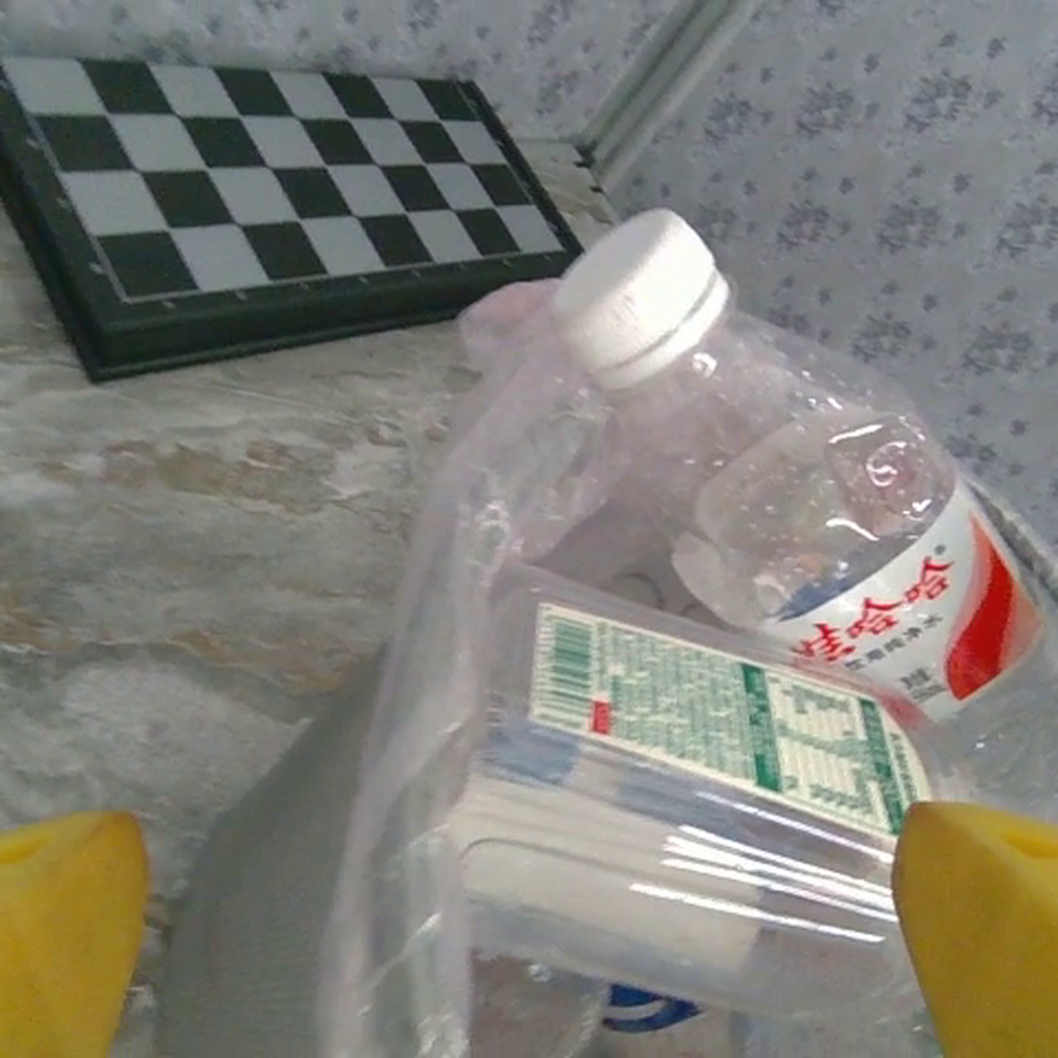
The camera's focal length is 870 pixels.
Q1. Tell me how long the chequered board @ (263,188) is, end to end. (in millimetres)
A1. 360

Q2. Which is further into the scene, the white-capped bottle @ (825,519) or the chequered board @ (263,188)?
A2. chequered board

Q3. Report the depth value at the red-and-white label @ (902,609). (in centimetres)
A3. 17.3

